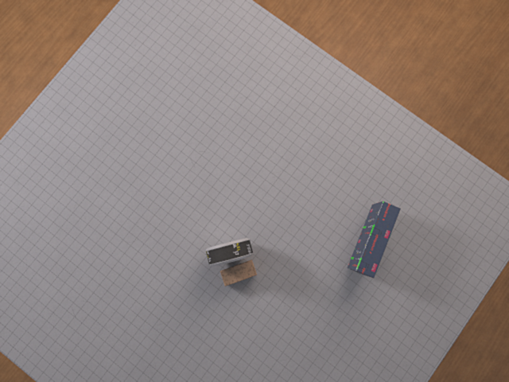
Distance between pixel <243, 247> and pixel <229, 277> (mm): 77 mm
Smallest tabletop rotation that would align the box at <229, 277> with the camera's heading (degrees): 71 degrees
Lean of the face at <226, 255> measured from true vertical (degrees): 84 degrees
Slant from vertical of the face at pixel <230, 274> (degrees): 89 degrees
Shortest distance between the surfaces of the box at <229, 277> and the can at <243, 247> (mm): 8 mm
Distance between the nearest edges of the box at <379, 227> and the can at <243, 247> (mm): 187 mm
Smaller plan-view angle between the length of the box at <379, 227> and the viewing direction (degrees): 23 degrees
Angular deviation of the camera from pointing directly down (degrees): 7 degrees
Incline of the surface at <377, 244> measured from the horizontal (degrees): 0 degrees
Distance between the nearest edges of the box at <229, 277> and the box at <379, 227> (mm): 178 mm
